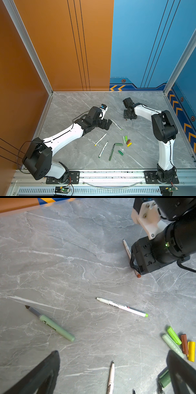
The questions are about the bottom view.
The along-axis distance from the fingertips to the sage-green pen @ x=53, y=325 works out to 4.2 inches.
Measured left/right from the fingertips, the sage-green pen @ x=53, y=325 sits 4.8 inches left.
